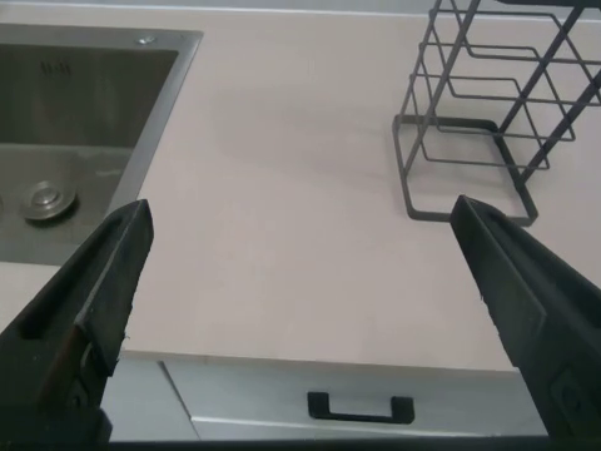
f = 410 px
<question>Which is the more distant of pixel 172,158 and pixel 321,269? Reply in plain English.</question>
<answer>pixel 172,158</answer>
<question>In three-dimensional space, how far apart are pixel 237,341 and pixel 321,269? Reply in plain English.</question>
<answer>approx 0.093 meters</answer>
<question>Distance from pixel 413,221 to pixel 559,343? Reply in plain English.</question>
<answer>Estimated: 0.312 meters.</answer>
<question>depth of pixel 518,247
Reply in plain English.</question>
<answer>Looks like 0.108 meters.</answer>
